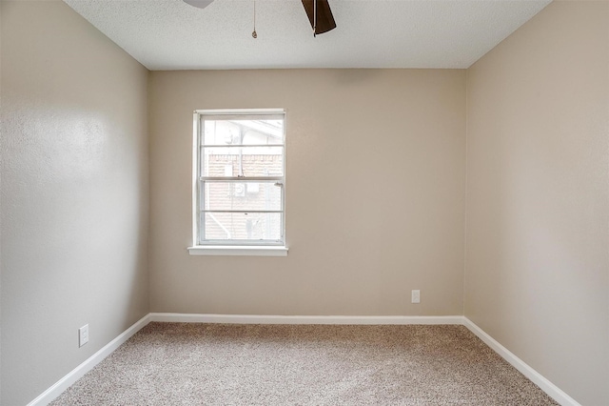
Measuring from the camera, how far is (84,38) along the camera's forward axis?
85.2 inches

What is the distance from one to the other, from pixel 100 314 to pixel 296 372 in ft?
4.97

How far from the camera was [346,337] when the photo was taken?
8.94 ft

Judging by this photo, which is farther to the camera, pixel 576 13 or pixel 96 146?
pixel 96 146

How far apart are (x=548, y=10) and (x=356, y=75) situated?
4.69 ft

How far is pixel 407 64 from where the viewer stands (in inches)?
113

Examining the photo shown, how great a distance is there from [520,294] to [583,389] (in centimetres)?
62

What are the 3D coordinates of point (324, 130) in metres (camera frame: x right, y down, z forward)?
(0.19, -0.68, 2.97)

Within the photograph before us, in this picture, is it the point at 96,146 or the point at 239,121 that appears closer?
the point at 96,146

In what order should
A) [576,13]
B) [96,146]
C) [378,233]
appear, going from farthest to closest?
[378,233] → [96,146] → [576,13]

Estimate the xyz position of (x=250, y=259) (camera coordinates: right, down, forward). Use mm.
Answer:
(-514, 541, 3027)

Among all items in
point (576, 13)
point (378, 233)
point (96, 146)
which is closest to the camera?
point (576, 13)

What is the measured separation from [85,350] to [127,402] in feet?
1.94

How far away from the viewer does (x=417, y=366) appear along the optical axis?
7.44ft

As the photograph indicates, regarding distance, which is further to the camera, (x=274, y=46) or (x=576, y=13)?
(x=274, y=46)

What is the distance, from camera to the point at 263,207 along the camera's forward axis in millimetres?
3117

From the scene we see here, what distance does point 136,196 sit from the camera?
9.32 feet

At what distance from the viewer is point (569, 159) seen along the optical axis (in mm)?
1826

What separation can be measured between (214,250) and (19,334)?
149 centimetres

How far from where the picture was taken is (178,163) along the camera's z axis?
3.02 meters

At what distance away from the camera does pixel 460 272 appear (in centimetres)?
299

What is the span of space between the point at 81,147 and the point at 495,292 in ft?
10.6

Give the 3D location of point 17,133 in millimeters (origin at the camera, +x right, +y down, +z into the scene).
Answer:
(-1522, -366, 1681)
